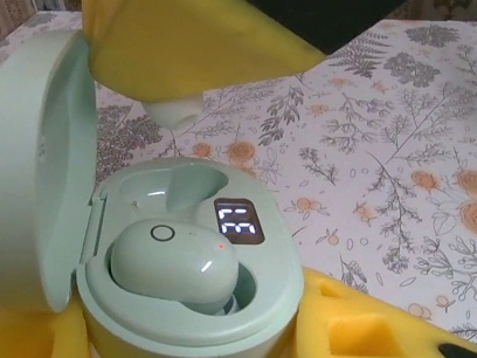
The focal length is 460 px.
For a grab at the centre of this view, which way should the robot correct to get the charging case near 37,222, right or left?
Left
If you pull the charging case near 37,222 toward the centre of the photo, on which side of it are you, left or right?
Right
